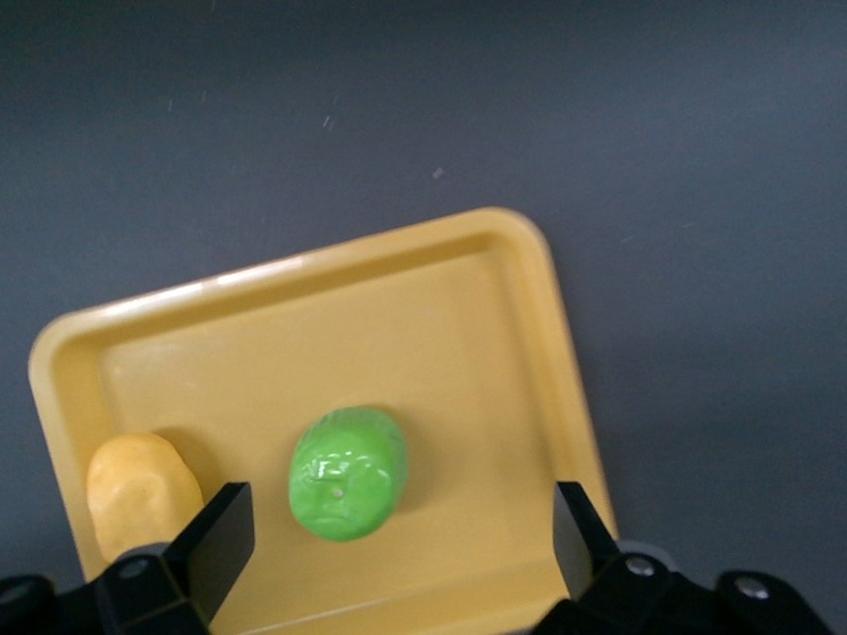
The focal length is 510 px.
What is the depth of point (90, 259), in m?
0.34
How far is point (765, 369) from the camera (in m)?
0.35
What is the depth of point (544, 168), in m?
0.34
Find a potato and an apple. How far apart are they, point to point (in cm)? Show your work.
Potato: pixel (139, 491), depth ≈ 29.3 cm
Apple: pixel (347, 471), depth ≈ 27.6 cm
Difference in the image plane ≈ 12.4 cm
Depth difference = 29.3 − 27.6 = 1.7 cm
Distance = √(difference in the image plane² + depth difference²) = √(12.4² + 1.7²) = 12.5 cm
